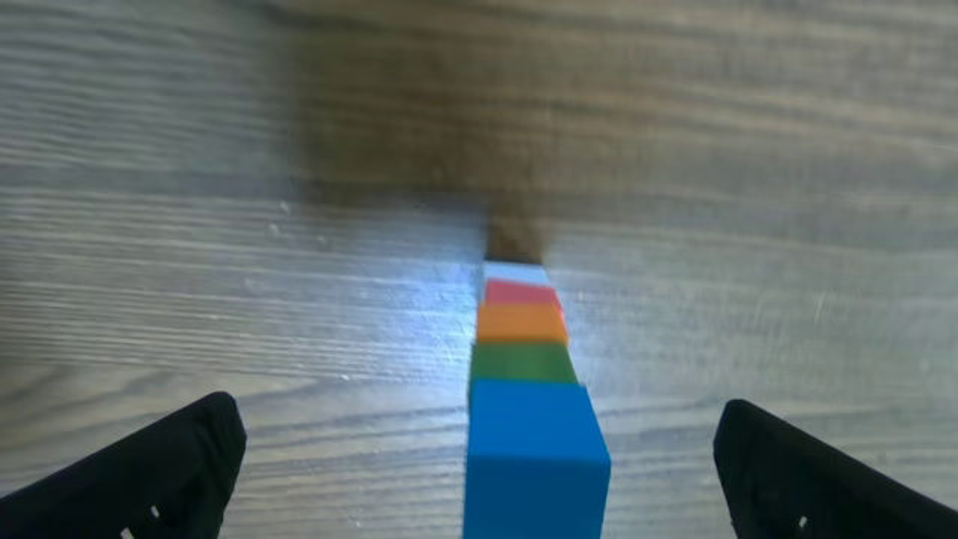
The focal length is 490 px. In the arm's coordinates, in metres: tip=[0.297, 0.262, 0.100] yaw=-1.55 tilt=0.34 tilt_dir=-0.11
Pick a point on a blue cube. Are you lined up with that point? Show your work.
Blue cube: pixel (536, 448)
Going straight down, the gripper lands at: (482, 409)
Error right in the picture: about 0.010 m
Error up in the picture: about -0.003 m
Picture right, in the arm's axes = (cos(yaw), sin(yaw)) = (cos(-1.55), sin(-1.55)) = (0.021, -1.000)
Picture up, in the arm's axes = (-sin(yaw), cos(yaw)) = (1.000, 0.021)
Move = error right * picture right + error up * picture up = 0.010 * (0.021, -1.000) + (-0.003) * (1.000, 0.021) = (-0.003, -0.010) m
Goal = tip + move = (0.297, 0.262) + (-0.003, -0.010) = (0.294, 0.252) m
Distance to move = sqrt((-0.003)^2 + (-0.010)^2) = 0.010 m
Lined up (within 0.02 m)? 0.010 < 0.02, so yes
